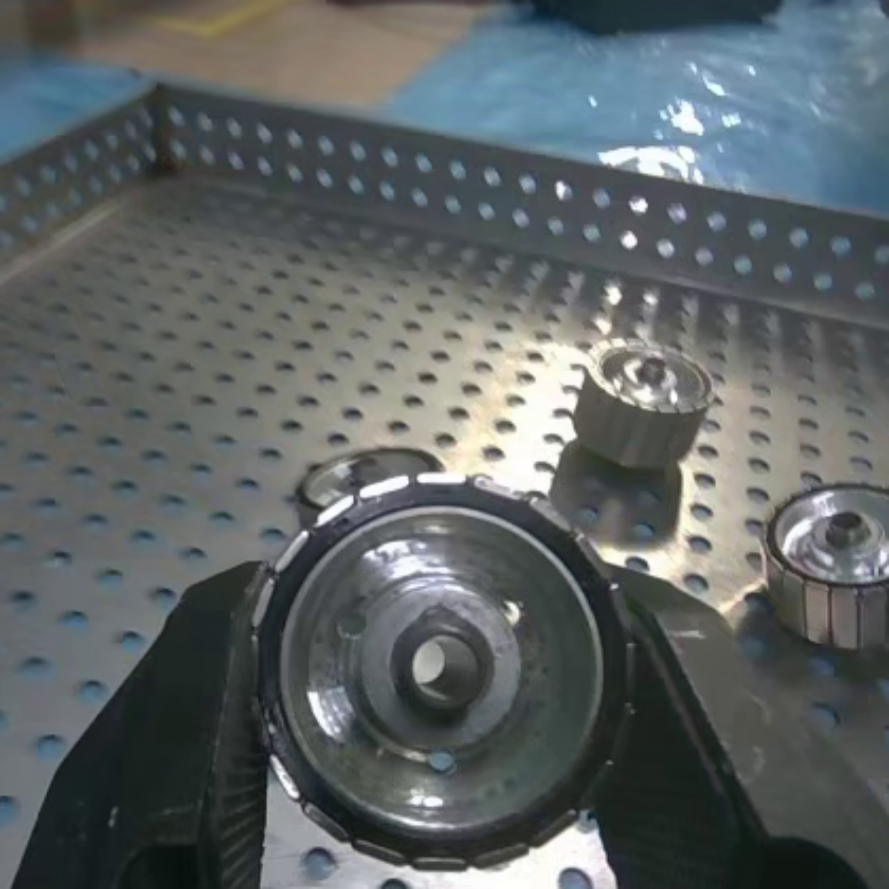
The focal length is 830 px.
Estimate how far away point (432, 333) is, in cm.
30.6
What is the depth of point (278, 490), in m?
0.239
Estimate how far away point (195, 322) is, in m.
0.309
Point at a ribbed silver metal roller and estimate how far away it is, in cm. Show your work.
Pixel: (849, 549)
Edges: (853, 483), (853, 648)
Span in pixels = 648 - 483 = 165 px
Physical span ~ 4.1 cm
Depth = focal length * physical span / span in pixels = 830 * 4.1 / 165 = 20.6 cm
